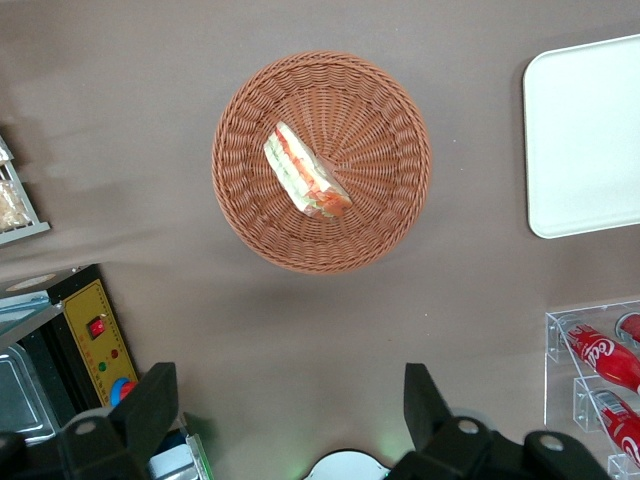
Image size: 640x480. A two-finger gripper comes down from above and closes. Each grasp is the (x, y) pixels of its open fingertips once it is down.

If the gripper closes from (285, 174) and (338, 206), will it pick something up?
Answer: No

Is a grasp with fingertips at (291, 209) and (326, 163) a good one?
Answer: Yes

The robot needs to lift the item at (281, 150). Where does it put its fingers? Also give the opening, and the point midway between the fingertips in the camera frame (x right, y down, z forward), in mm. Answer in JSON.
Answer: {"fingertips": [[283, 200], [324, 161]], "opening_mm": 71, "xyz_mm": [-23, -79, 482]}

